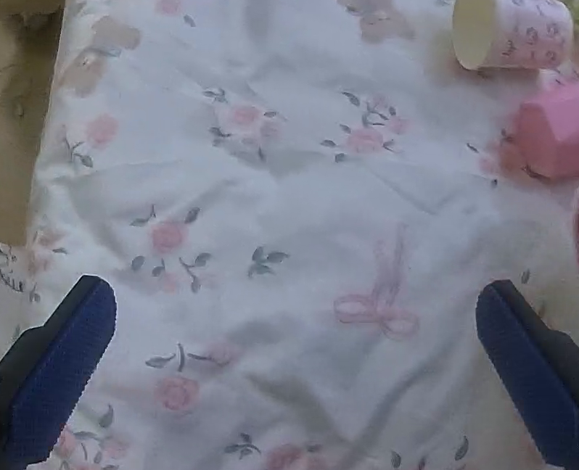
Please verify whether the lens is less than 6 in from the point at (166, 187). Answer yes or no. no
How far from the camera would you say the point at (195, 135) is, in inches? 10.0 in
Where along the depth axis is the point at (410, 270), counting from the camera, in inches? 9.4 in
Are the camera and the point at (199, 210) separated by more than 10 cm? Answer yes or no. yes
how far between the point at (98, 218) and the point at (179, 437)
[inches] 4.8 in
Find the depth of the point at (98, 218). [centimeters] 22.6 cm
